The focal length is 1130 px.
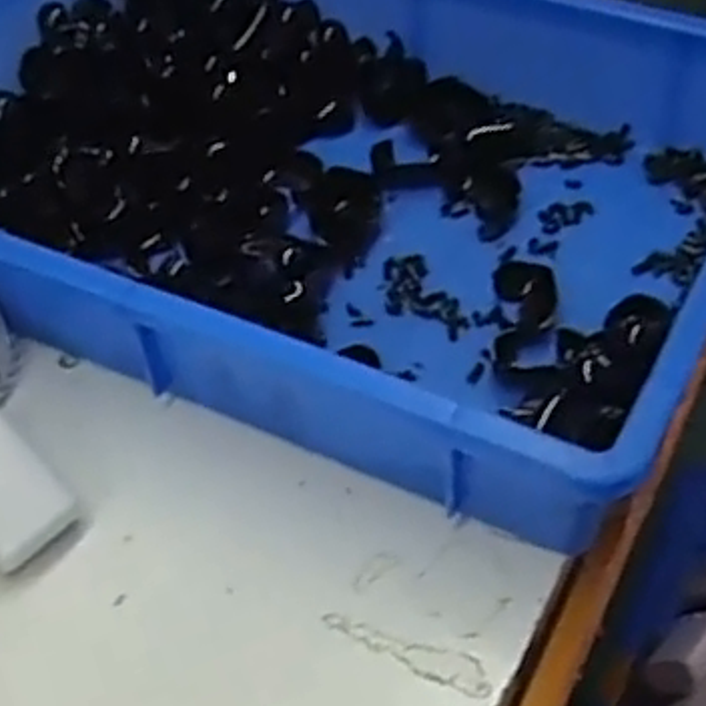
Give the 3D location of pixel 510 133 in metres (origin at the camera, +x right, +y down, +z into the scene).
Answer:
(0.087, -0.121, 0.633)

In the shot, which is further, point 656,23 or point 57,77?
point 57,77

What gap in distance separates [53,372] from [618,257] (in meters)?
0.286

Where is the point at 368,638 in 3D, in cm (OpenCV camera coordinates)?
(0.6, 11.3, 44.3)

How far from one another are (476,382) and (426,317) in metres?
0.045

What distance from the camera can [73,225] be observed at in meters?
0.581

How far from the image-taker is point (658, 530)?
87.7 centimetres

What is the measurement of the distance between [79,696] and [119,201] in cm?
26.9

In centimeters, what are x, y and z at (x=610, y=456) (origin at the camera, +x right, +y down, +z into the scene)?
(9.1, 3.7, 40.3)

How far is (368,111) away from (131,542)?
303 millimetres

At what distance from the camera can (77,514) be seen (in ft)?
1.560

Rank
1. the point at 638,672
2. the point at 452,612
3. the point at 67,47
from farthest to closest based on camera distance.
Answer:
the point at 638,672, the point at 67,47, the point at 452,612

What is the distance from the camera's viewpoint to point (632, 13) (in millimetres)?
598

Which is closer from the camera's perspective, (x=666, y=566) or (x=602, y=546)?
(x=602, y=546)

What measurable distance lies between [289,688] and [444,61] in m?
0.387

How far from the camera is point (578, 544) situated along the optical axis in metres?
0.455

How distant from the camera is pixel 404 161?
24.35 inches

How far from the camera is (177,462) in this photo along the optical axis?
0.504 m

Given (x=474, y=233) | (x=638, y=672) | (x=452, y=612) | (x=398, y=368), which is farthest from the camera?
(x=638, y=672)

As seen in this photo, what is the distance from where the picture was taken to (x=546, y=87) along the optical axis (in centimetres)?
64.4

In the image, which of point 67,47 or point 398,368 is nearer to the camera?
point 398,368

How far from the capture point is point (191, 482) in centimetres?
49.7
